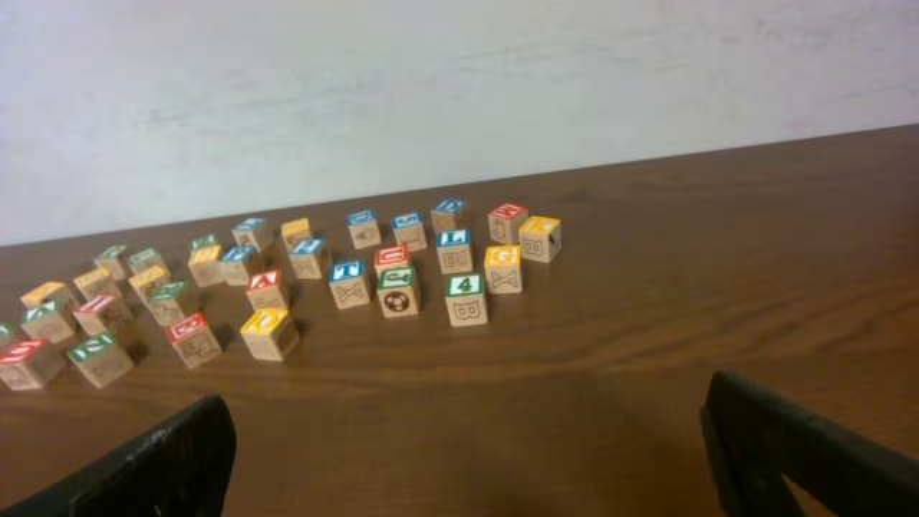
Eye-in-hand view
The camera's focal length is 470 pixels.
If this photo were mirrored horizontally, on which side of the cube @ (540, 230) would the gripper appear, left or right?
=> Right.
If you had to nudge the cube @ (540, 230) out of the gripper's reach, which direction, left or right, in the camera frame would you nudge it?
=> Right.
